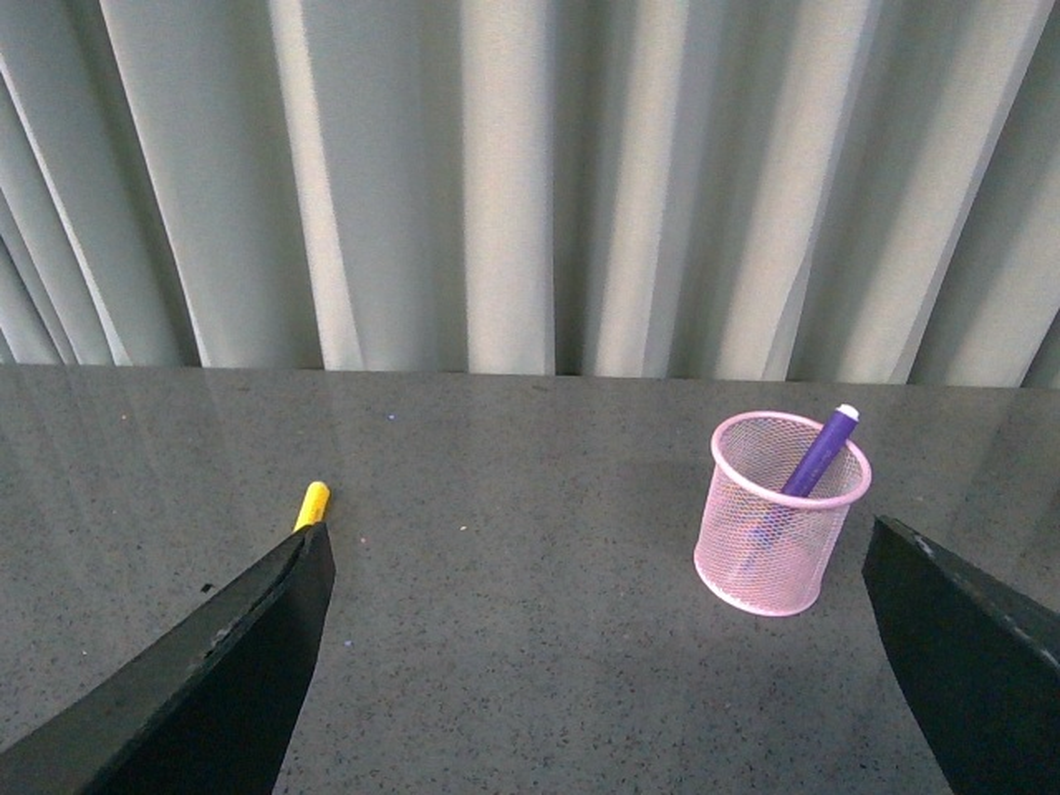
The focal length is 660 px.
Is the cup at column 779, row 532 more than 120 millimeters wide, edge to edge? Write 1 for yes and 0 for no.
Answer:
0
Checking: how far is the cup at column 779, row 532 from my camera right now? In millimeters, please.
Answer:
369 millimeters or so.
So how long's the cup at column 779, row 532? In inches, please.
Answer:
5.0 inches, roughly.
